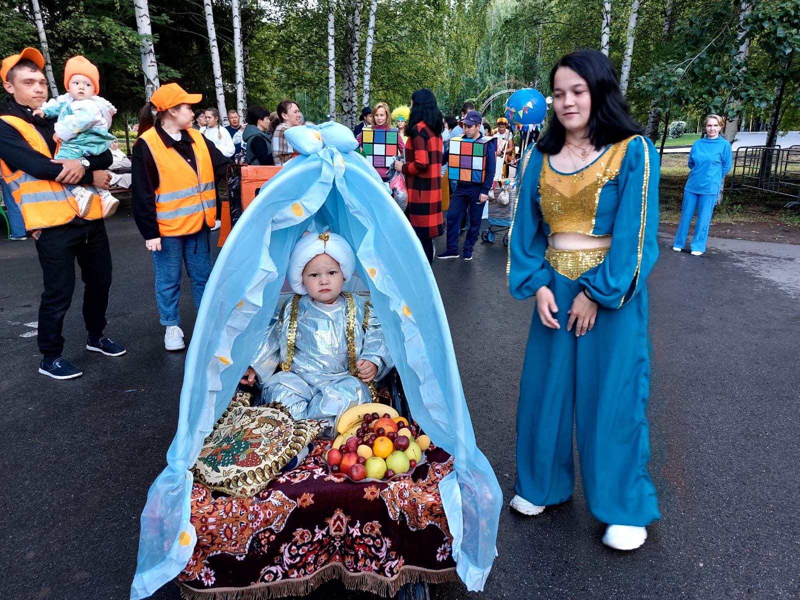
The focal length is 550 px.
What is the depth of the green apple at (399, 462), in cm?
227.0
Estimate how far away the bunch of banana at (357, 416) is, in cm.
260.4
